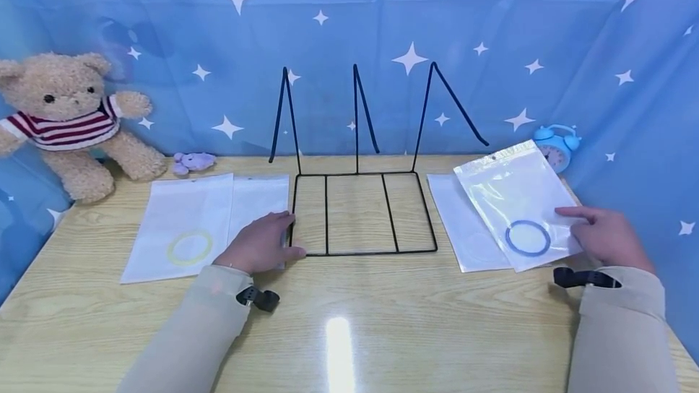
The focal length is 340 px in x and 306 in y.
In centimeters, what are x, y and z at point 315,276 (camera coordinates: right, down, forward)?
(-5.6, 14.4, 56.5)

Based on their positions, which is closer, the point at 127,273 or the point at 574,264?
the point at 127,273

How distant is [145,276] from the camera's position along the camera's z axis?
0.55 meters

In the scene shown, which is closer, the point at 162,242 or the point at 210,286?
the point at 210,286

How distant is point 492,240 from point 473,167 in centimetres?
15.9

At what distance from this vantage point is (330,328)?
506mm

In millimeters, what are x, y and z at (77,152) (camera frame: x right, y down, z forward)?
(-501, -90, 624)

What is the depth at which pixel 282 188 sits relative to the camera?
27.13 inches

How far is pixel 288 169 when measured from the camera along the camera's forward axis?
722mm

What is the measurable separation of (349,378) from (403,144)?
1.626 feet

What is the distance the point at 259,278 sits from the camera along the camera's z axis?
21.85 inches

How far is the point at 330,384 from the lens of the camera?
456mm

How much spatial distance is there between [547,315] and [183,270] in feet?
1.89

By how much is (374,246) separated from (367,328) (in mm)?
153

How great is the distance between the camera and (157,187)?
678 millimetres

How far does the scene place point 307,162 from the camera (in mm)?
741

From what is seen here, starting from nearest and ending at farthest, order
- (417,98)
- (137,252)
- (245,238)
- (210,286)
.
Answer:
(210,286), (245,238), (137,252), (417,98)

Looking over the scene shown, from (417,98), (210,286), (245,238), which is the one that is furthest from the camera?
(417,98)

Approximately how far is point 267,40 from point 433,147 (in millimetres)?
411

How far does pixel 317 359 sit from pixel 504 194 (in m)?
0.45

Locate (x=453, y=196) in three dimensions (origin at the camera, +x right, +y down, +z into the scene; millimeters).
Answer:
(209, -1, 682)

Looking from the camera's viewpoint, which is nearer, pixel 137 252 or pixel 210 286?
pixel 210 286

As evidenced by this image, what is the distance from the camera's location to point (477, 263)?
0.58m
